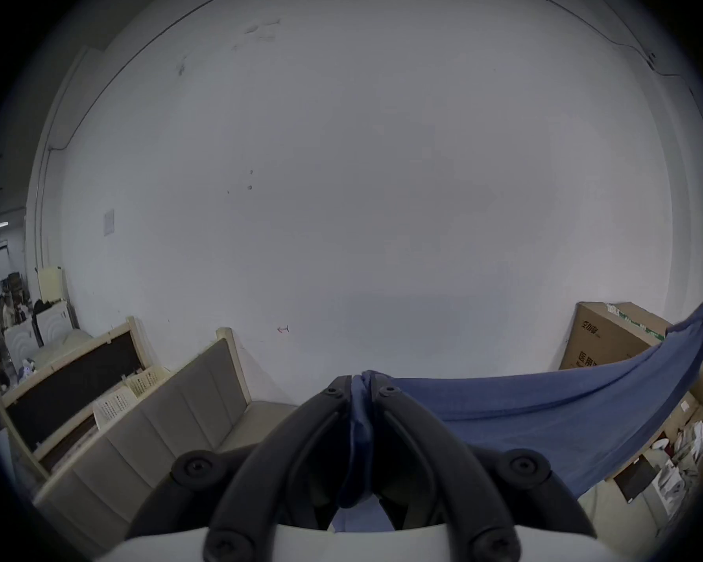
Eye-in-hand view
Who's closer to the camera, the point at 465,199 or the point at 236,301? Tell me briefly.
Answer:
The point at 465,199 is the nearer one.
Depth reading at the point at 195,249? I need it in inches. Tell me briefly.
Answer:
Around 31.5 inches.
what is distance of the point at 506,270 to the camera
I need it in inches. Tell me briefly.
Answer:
It's about 26.2 inches away.
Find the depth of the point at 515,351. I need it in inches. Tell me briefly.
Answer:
Estimated at 28.5 inches.
